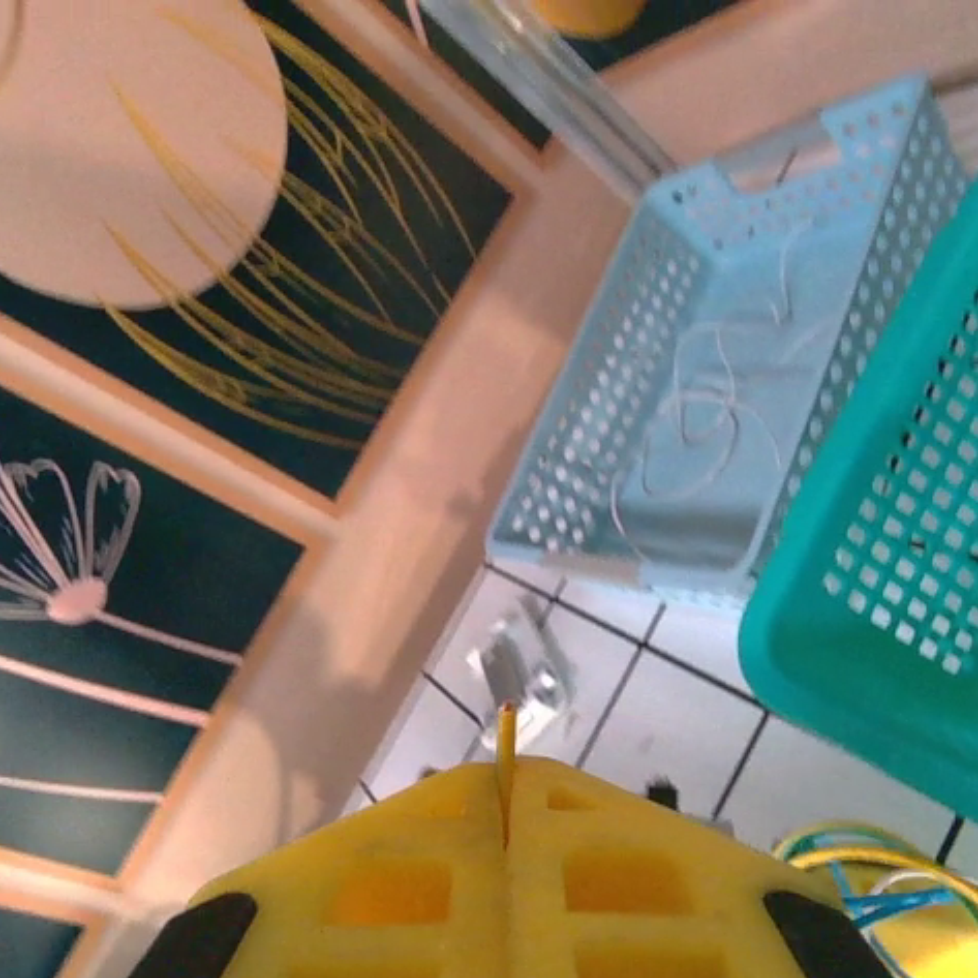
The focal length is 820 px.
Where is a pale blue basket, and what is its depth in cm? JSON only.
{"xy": [704, 242], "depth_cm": 58.9}
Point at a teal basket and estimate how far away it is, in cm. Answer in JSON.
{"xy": [948, 615], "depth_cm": 32.0}
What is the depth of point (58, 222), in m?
0.557
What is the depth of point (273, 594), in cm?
67.2
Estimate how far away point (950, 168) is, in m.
0.423
